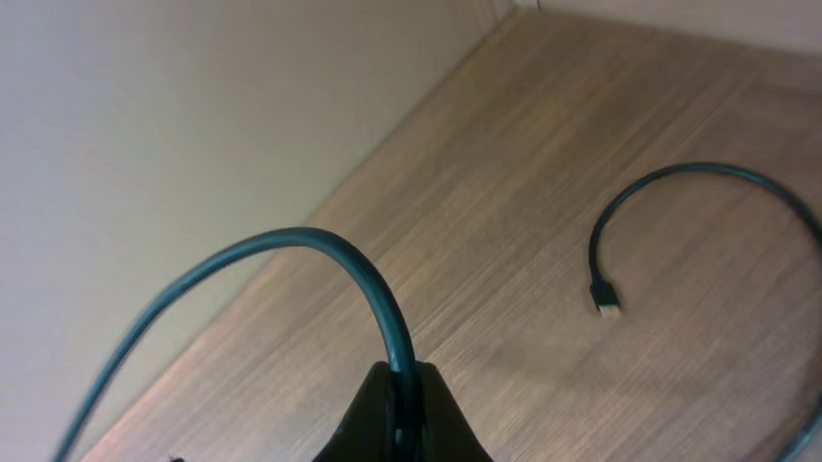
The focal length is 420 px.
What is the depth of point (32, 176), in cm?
34.5
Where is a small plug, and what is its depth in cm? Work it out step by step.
Position in the image: (606, 300)
Opposite edges: (597, 279), (612, 316)
Size in pixels = √((612 - 597)² + (316 - 279)²) = 40 px
True size ≈ 2.8 cm
Distance = focal length × true size / size in pixels = 420 × 2.8 / 40 = 29.4 cm
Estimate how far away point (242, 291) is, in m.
0.51
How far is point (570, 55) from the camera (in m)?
0.44
